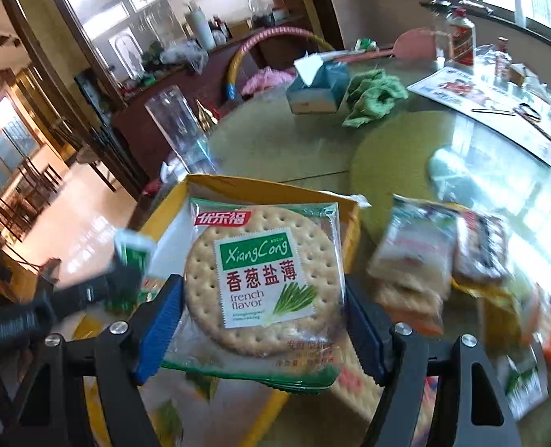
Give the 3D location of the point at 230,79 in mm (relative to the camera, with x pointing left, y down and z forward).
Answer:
(222, -738, 1118)

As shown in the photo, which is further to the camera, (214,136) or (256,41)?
(256,41)

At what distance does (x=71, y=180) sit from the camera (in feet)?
10.088

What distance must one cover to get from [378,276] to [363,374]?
7.4 cm

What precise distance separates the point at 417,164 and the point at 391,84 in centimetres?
16.7

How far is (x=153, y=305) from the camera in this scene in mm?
83

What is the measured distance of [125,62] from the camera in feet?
3.113

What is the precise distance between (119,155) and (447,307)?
4.546 feet

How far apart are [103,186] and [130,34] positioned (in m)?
1.994

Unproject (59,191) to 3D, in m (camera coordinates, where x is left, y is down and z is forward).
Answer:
(3.714, -0.529, 3.088)

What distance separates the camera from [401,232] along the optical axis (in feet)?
0.604

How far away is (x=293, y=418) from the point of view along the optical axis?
0.167 m

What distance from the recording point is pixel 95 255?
5.363 feet

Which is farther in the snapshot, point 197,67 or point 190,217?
point 197,67

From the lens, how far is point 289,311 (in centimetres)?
9.8

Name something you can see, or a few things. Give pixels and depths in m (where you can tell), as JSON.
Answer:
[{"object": "crumpled green cloth", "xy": [374, 95], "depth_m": 0.325}, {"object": "glass tabletop", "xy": [443, 138]}, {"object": "tissue box", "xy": [319, 85], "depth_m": 0.355}]

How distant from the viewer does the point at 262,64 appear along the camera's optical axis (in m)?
1.213

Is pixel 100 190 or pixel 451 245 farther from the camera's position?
pixel 100 190
